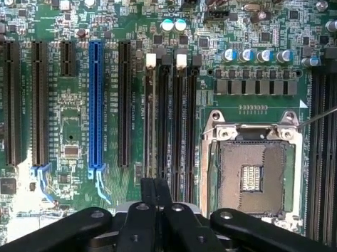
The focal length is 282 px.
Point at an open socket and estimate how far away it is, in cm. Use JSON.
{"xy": [254, 176], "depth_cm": 20.9}
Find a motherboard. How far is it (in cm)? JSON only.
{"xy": [70, 133], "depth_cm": 20.9}
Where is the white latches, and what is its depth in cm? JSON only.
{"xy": [151, 59], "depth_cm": 18.8}
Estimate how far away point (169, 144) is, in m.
0.21
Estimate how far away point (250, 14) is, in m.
0.20
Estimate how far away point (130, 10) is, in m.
0.20
